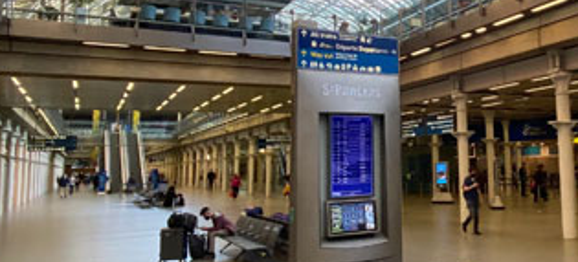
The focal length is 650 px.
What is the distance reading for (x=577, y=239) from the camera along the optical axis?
15.1 metres

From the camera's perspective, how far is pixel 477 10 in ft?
52.5

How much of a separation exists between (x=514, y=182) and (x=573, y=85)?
19418 millimetres

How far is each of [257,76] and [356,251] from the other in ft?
39.5

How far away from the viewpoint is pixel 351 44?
10.2m

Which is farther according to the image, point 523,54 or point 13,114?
point 13,114

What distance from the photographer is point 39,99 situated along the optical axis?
29916mm

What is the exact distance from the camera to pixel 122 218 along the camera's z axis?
27942mm

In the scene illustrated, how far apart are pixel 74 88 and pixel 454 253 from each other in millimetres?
16511

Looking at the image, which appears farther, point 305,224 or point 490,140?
point 490,140

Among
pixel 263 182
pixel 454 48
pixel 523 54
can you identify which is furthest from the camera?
pixel 263 182

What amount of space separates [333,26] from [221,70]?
7.31m

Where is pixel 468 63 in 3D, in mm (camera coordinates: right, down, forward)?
(5299, -1979, 18464)

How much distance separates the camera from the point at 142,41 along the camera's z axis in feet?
61.5

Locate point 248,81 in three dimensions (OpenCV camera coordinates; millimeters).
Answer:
(-1155, -1598, 21134)

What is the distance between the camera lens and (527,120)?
36885 millimetres

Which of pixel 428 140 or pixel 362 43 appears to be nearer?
pixel 362 43

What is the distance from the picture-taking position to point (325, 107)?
997 cm

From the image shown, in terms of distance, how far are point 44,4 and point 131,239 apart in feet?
22.1

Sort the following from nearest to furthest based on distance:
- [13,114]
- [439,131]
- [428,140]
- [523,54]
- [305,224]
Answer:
1. [305,224]
2. [523,54]
3. [439,131]
4. [13,114]
5. [428,140]

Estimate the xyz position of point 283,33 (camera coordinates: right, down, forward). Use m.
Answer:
(-0.10, -3.02, 20.29)

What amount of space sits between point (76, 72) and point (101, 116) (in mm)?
69692

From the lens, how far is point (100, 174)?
64138 millimetres
